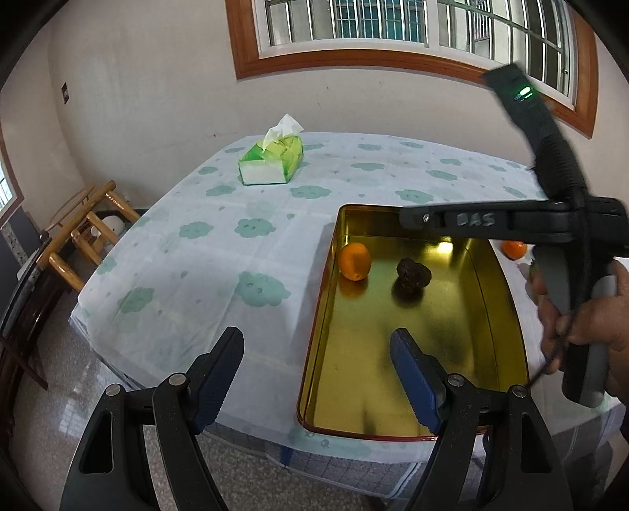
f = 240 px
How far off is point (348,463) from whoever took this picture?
About 6 in.

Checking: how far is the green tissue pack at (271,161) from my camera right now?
About 16 in.

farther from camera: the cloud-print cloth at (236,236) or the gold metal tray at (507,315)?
The cloud-print cloth.

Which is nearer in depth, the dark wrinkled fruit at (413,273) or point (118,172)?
The dark wrinkled fruit at (413,273).

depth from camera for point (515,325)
About 6 in.

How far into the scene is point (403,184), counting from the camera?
About 16 in.

